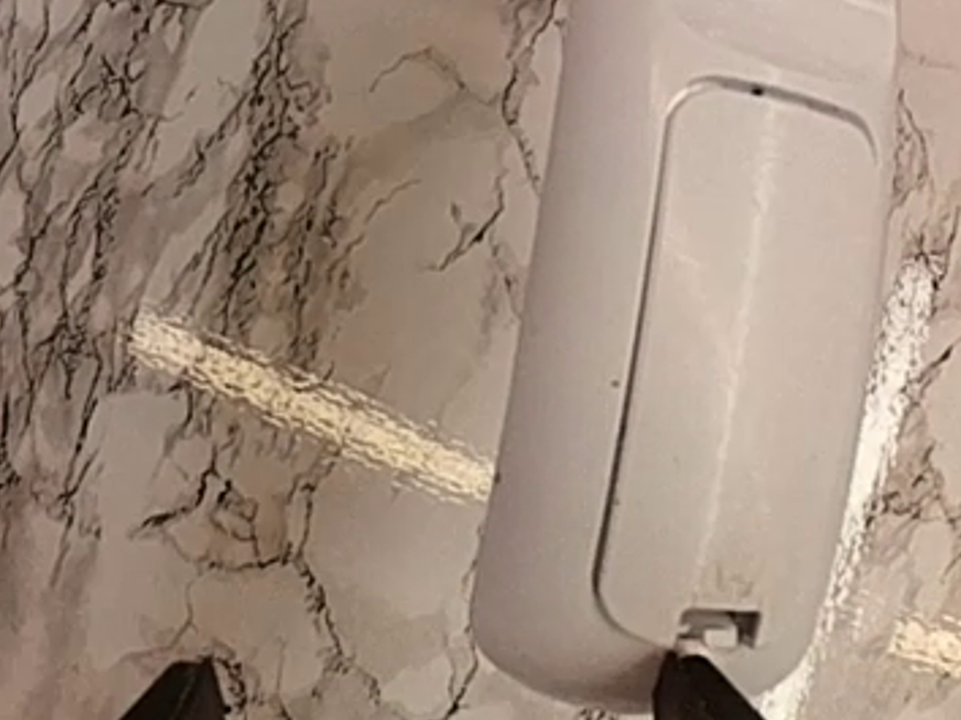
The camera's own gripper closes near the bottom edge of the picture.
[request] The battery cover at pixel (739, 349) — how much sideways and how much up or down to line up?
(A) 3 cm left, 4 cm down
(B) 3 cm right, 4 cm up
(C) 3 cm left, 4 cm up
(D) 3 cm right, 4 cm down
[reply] (B) 3 cm right, 4 cm up
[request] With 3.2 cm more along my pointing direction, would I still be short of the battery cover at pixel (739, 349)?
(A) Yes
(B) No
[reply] (B) No
